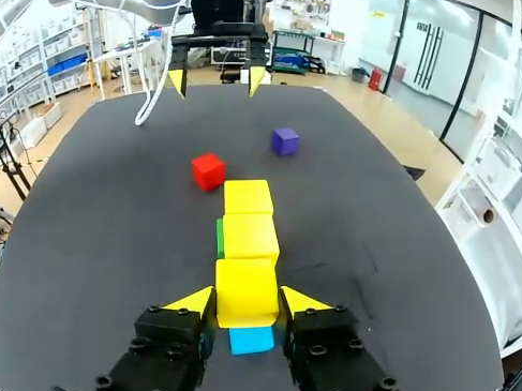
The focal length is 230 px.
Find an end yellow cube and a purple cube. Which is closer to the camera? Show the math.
End yellow cube: at (247, 289), depth ≈ 10.2 cm
Purple cube: at (285, 140), depth ≈ 31.7 cm
Comparison: 10.2 < 31.7
Closer to the camera: end yellow cube
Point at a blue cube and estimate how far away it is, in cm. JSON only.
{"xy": [250, 341], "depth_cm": 13.7}
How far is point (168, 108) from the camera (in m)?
0.427
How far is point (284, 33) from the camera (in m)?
3.063
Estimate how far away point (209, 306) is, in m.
0.089
